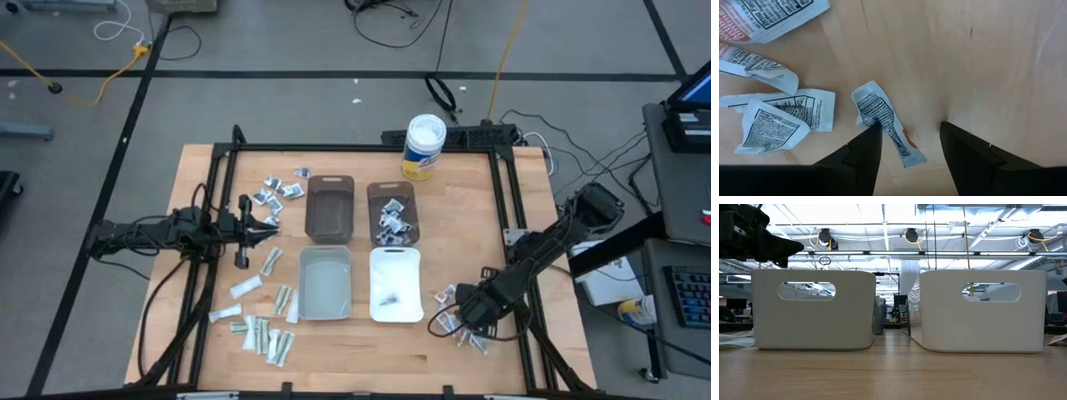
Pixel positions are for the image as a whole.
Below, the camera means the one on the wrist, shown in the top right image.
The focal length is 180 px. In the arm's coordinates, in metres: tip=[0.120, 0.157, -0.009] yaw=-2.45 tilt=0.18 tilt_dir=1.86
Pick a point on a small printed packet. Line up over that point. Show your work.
Small printed packet: at (882, 118)
Where the gripper would land: (911, 128)
Error right in the picture: about -0.017 m
Error up in the picture: about 0.009 m
Picture right, in the arm's axes = (cos(yaw), sin(yaw)) = (cos(-2.45), sin(-2.45)) = (-0.770, -0.638)
Picture up, in the arm's axes = (-sin(yaw), cos(yaw)) = (0.638, -0.770)
Move = error right * picture right + error up * picture up = -0.017 * (-0.770, -0.638) + 0.009 * (0.638, -0.770) = (0.019, 0.004) m
Goal = tip + move = (0.120, 0.157) + (0.019, 0.004) = (0.139, 0.161) m
Length of the move = sqrt(0.019^2 + 0.004^2) = 0.019 m
Lined up already (within 0.02 m)? 0.019 < 0.02, so yes
